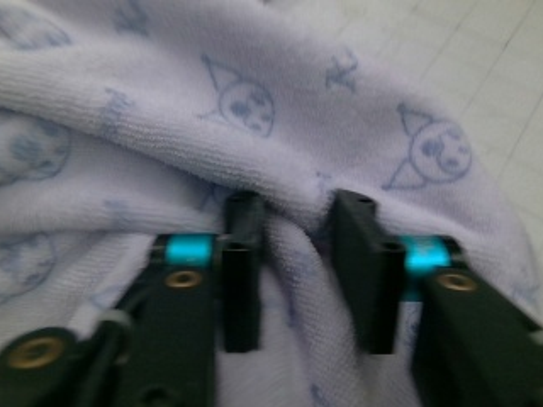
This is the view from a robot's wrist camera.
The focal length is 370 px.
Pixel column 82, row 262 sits 11 cm from the camera.
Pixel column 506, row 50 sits 18 cm from the camera.
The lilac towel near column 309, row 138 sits 13 cm from the camera.
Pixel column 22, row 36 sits 12 cm from the camera.
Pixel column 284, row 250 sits 11 cm from the camera.
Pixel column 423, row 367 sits 7 cm from the camera.
